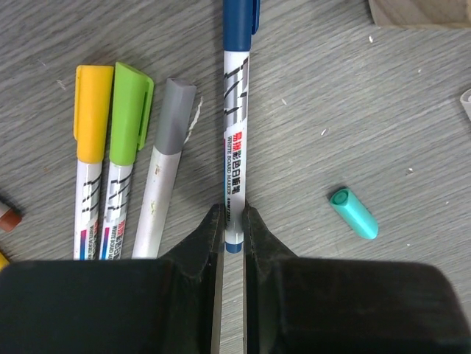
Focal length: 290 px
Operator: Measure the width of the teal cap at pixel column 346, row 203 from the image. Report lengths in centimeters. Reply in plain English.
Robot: Edge to edge, the teal cap at pixel column 346, row 203 spans 1.2 cm.
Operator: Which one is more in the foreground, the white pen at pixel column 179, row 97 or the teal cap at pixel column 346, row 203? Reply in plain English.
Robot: Checking the white pen at pixel column 179, row 97 against the teal cap at pixel column 346, row 203, the one with less depth is the white pen.
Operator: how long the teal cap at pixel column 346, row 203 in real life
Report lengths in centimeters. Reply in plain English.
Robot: The maximum extent of the teal cap at pixel column 346, row 203 is roughly 3.3 cm.
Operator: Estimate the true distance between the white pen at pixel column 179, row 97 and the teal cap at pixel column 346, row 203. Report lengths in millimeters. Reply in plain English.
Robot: Going straight from the white pen at pixel column 179, row 97 to the teal cap at pixel column 346, row 203 covers 94 mm.
